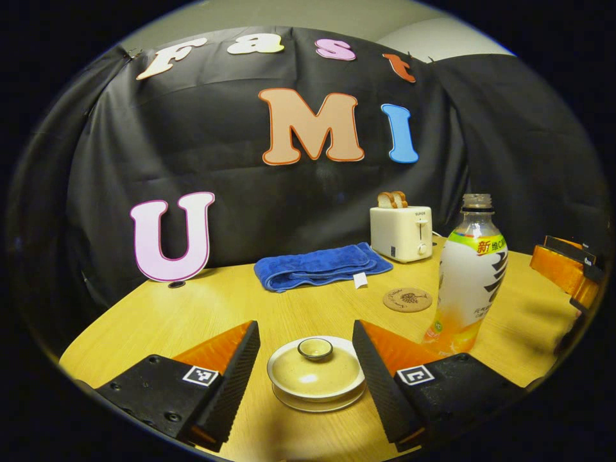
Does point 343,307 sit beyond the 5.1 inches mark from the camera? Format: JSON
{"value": true}
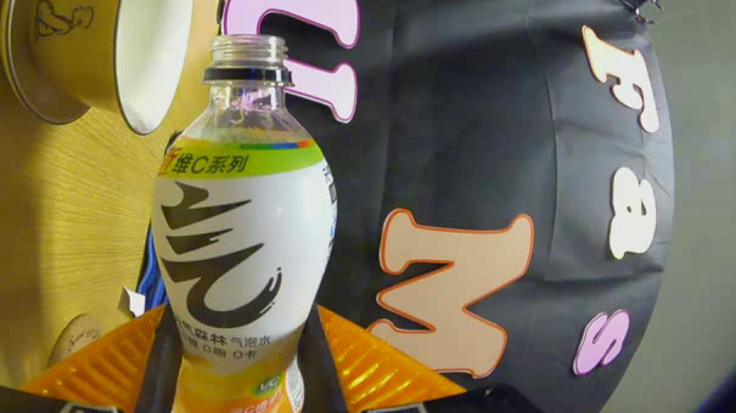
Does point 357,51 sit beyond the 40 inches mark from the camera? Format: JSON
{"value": false}
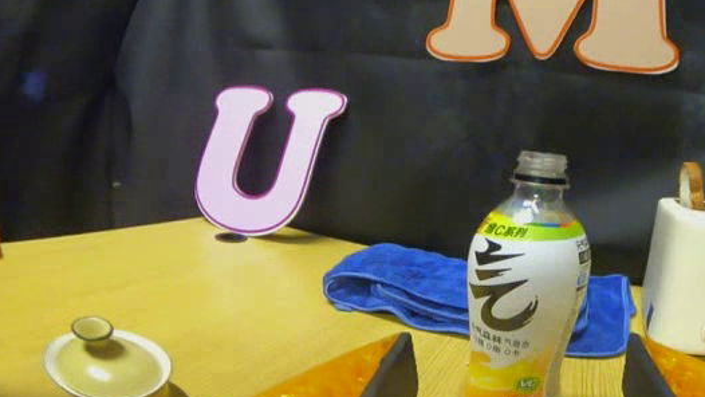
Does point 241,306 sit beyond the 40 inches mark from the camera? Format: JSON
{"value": false}
